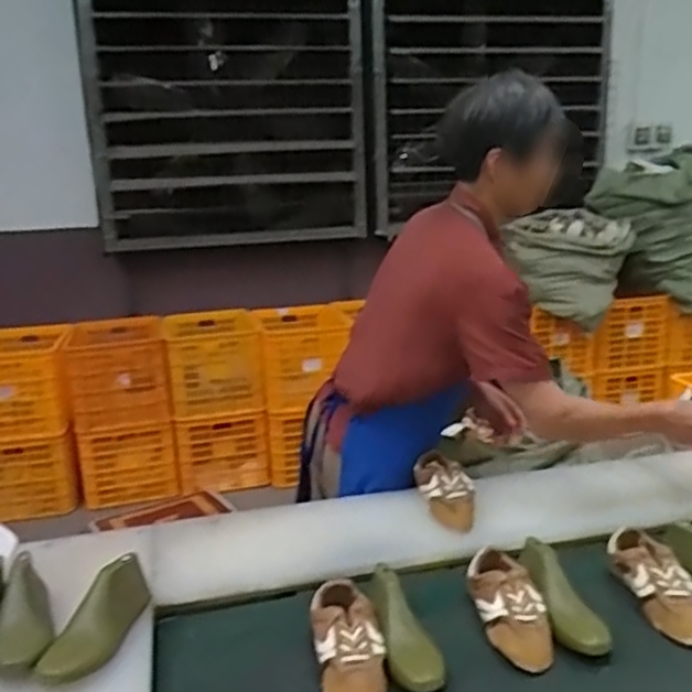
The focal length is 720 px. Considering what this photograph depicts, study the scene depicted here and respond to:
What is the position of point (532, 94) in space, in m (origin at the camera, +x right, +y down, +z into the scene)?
(0.324, -0.436, 1.245)

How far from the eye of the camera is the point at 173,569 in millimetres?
1167

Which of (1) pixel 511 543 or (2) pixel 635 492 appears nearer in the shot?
(1) pixel 511 543

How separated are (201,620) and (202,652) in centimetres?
7.2

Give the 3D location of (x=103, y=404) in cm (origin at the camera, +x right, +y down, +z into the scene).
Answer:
(-95.7, 23.2, 282.8)

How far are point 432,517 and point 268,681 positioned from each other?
1.486ft

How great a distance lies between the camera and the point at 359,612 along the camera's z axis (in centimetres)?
102.5

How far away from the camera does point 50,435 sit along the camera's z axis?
2.727 meters

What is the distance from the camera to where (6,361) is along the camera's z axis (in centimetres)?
258.0

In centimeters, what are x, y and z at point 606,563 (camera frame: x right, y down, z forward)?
(45.4, 37.9, 125.3)

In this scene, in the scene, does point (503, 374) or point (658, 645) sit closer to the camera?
point (658, 645)

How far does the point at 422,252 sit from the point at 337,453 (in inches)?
17.50

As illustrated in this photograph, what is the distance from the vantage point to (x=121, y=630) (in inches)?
40.91

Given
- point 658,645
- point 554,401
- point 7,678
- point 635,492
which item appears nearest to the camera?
point 7,678

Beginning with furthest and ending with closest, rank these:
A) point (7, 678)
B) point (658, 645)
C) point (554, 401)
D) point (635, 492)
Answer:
point (635, 492) → point (554, 401) → point (658, 645) → point (7, 678)

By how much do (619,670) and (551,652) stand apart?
9.1 cm

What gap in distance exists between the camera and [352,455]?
146.6 centimetres

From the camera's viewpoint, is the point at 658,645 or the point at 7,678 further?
the point at 658,645

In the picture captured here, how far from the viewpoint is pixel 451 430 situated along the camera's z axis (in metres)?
1.926

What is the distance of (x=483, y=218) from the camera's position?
133.3 cm

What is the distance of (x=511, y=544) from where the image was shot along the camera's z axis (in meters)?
1.267

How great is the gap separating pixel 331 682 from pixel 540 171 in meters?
0.986

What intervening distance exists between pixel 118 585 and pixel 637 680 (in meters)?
0.730
